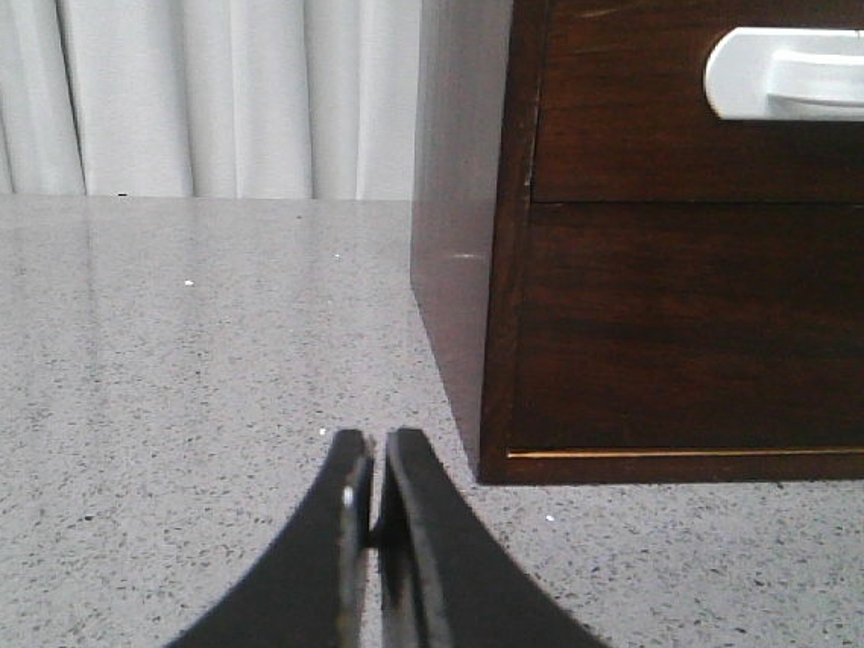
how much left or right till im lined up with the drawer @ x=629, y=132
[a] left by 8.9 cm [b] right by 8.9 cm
[b]
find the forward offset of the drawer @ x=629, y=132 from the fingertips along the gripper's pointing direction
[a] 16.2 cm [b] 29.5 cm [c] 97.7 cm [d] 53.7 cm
[a]
